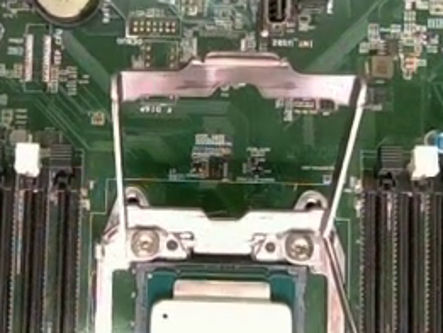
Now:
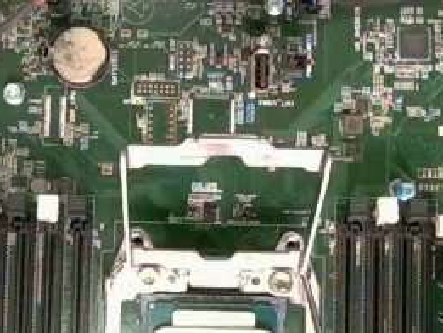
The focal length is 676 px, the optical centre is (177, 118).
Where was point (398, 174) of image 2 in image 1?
[434, 125]
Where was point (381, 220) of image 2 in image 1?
[417, 173]
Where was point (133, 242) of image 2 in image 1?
[127, 202]
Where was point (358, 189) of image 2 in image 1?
[390, 139]
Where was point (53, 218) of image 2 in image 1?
[34, 171]
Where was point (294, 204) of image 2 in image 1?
[314, 159]
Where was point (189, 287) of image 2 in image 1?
[193, 254]
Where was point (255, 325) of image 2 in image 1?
[270, 298]
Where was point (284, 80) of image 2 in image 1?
[301, 17]
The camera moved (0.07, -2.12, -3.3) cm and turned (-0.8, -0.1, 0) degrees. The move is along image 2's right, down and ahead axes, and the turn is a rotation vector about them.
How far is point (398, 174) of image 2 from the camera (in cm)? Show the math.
Match in image 1: (434, 125)
Lens distortion: small
Corrected for the turn = (434, 125) rotated by (0.8, 0.1, 0) degrees = (435, 116)
Shift in y = 116 - 174 = -58 px
Pixels from centre = 116 - 118 = -2 px
Depth = (focal length * move down - pixels from centre * move ahead) / shift = (676 * (-2.12) - (-2) * (-3.3)) / (-58) = (-1433.12 - 6.6) / (-58) = -1439.72 / (-58) = 24.8 cm
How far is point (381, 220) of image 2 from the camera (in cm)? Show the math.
Match in image 1: (417, 173)
Lens distortion: small
Corrected for the turn = (417, 173) rotated by (0.8, 0.1, 0) degrees = (418, 164)
Shift in y = 164 - 220 = -56 px
Pixels from centre = 164 - 118 = 46 px
Depth = (focal length * move down - pixels from centre * move ahead) / shift = (676 * (-2.12) - 46 * (-3.3)) / (-56) = (-1433.12 - (-151.8)) / (-56) = -1281.32 / (-56) = 22.9 cm
